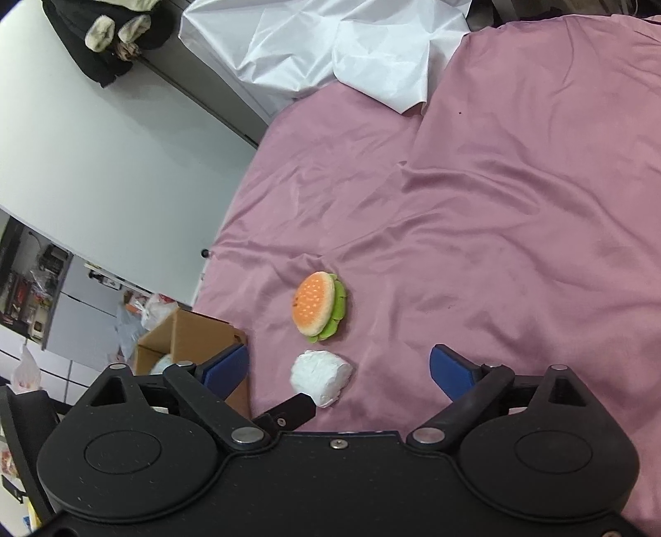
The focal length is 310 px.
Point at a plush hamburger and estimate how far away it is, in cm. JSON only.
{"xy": [317, 306], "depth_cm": 25.1}
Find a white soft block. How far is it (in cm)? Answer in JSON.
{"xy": [320, 374], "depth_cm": 22.8}
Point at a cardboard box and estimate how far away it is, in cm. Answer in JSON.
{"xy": [191, 336], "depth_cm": 28.9}
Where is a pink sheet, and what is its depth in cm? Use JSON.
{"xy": [496, 226], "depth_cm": 20.3}
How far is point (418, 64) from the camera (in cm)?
32.1
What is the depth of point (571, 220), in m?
0.162
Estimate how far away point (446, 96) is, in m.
0.281
